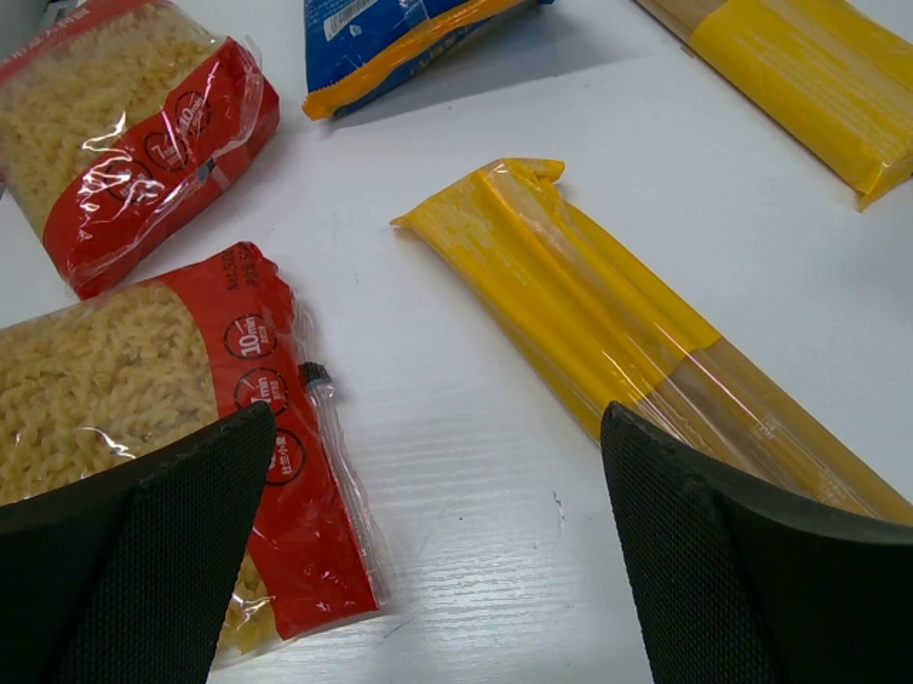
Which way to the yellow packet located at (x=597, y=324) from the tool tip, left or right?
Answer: Right.
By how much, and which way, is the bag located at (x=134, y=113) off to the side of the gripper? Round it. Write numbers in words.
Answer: Six inches left.
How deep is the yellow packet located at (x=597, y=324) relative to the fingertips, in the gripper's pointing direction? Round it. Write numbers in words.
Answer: Three inches.
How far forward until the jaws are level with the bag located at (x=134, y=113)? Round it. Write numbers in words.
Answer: Eight inches.
